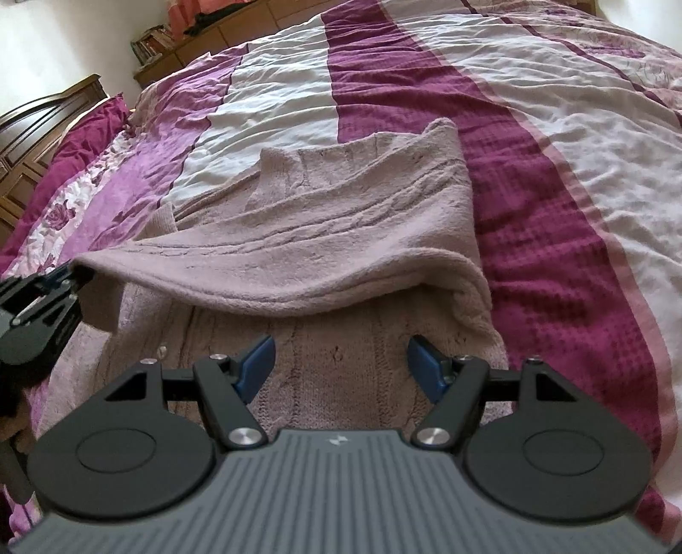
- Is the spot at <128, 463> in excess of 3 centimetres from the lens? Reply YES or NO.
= YES
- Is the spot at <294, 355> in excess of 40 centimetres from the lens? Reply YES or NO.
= NO
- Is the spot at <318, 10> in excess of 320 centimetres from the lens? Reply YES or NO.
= NO
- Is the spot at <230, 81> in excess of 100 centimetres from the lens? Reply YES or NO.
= NO
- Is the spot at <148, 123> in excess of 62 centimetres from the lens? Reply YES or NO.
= YES
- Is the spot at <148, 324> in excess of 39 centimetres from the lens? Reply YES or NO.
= NO
